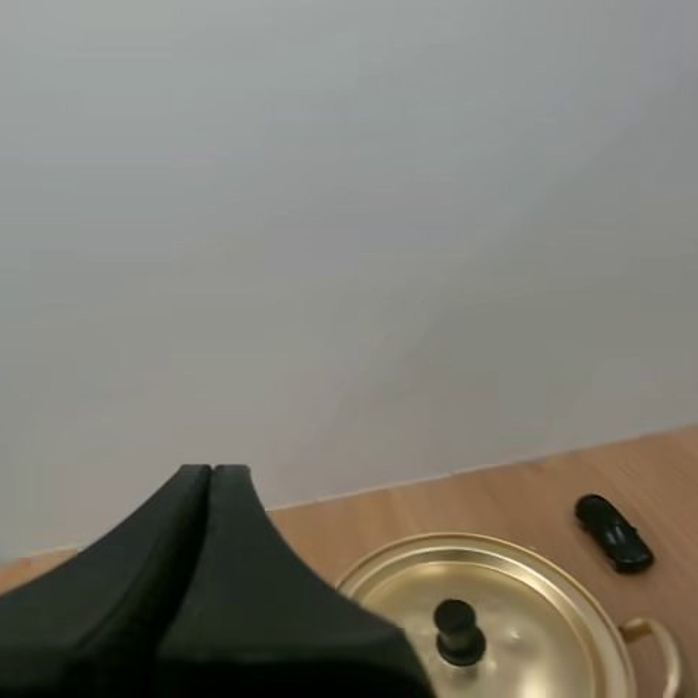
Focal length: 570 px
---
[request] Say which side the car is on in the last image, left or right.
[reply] right
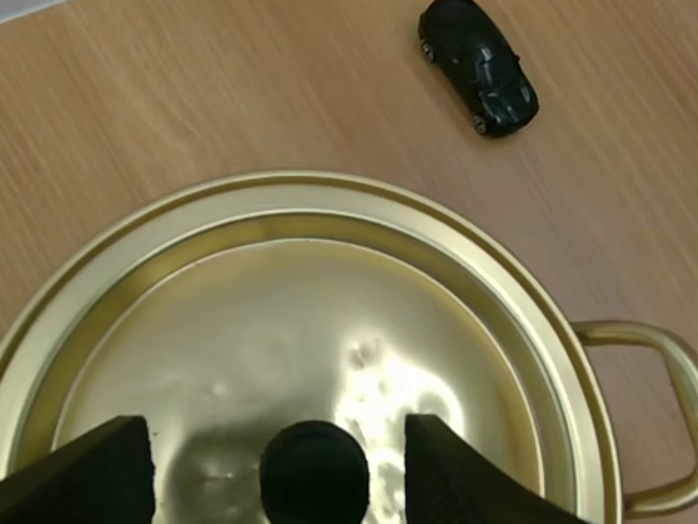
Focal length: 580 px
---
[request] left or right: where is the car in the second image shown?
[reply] right
